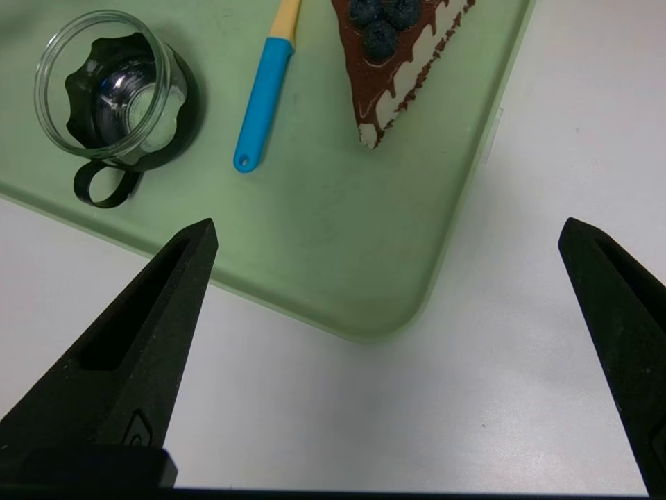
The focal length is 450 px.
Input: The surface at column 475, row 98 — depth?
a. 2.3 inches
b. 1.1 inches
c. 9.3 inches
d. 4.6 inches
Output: c.
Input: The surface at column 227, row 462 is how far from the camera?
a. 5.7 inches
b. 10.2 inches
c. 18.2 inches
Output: b.
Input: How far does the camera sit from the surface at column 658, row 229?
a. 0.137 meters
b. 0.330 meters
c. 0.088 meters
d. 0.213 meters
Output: d.
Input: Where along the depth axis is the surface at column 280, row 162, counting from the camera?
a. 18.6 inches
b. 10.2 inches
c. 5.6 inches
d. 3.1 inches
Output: b.
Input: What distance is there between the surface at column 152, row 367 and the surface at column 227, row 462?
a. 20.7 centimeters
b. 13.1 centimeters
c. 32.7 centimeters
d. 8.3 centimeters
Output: a.
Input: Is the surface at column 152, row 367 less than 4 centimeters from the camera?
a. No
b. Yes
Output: a.
